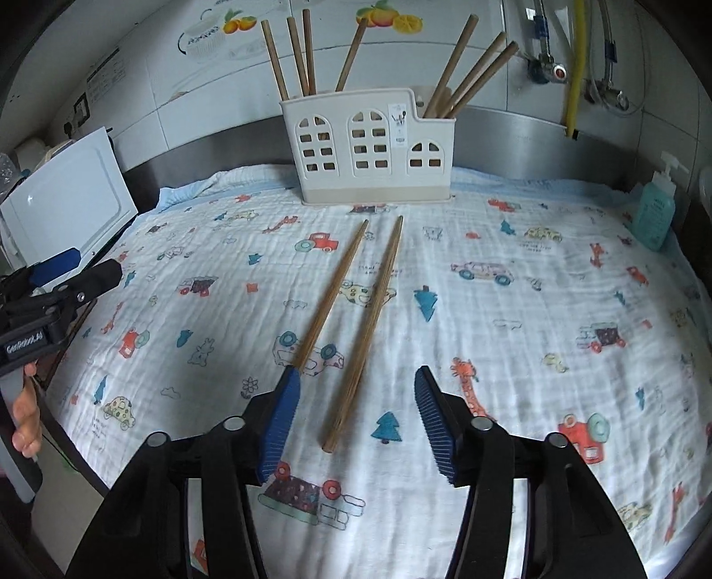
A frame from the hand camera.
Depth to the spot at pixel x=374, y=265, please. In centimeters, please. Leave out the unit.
23.5

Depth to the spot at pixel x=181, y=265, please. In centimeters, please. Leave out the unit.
28.1

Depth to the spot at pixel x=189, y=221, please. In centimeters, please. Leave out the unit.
36.8

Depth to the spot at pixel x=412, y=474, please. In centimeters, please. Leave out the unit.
12.0

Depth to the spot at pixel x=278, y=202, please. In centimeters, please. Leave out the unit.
35.7

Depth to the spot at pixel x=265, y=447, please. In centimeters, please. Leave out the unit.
6.8

